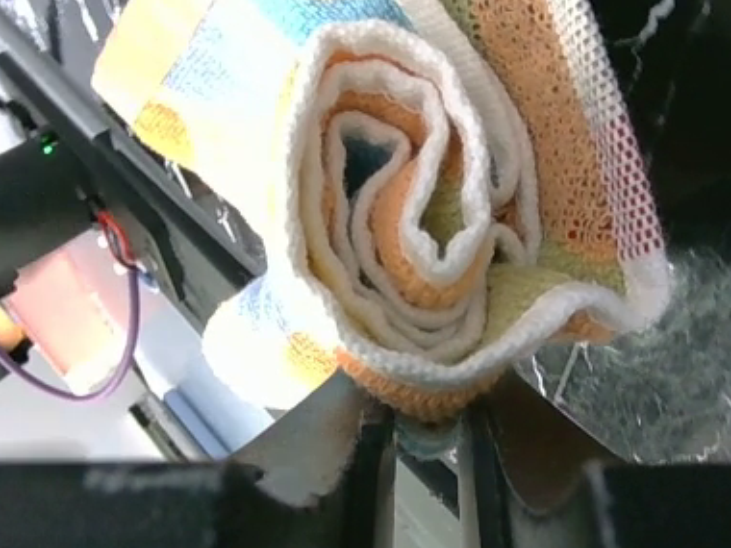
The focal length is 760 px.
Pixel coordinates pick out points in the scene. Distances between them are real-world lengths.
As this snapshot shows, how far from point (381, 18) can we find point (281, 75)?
3.4 cm

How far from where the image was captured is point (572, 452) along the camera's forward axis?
80mm

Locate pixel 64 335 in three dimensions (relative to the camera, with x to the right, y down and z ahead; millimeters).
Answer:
(-377, 76, 992)

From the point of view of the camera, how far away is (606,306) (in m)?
0.104

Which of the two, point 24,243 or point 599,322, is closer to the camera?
point 599,322

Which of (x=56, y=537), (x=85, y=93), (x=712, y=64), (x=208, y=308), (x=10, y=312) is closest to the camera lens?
(x=56, y=537)

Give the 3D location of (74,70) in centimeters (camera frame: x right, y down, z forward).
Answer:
(-14.1, -10.0, 37.5)

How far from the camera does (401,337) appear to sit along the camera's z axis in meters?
0.103

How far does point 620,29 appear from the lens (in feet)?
0.334

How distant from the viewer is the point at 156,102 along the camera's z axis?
0.186 metres

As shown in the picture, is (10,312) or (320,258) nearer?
(320,258)

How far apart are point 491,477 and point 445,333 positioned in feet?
0.100

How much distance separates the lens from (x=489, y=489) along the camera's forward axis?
2.97 inches

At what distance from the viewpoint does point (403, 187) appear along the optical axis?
0.107 m

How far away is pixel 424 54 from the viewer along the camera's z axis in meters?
0.105

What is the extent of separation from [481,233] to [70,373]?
102.8cm

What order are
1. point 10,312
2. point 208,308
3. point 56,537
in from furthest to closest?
1. point 10,312
2. point 208,308
3. point 56,537

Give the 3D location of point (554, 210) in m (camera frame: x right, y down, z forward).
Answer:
(0.028, -0.009, 0.110)

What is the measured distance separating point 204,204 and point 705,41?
0.872 ft

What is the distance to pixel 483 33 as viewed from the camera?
0.106m

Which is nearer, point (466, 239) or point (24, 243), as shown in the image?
point (466, 239)

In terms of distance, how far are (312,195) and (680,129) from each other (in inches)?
2.09
